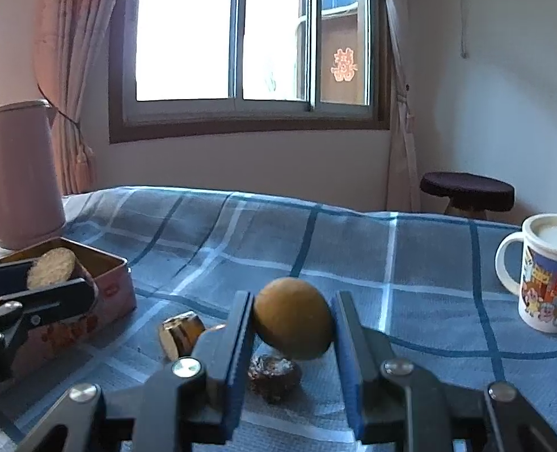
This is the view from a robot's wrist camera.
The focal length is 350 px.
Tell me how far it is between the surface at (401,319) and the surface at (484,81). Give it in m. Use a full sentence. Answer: In the real scene, the surface at (401,319) and the surface at (484,81) are separated by 2.40 m, point to point.
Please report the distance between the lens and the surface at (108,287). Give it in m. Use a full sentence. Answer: From the lens, the surface at (108,287) is about 0.29 m away.
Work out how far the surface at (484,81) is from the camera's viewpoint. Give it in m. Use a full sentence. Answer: Seen from the camera, the surface at (484,81) lies at a depth of 1.98 m.
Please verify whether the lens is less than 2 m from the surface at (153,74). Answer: yes
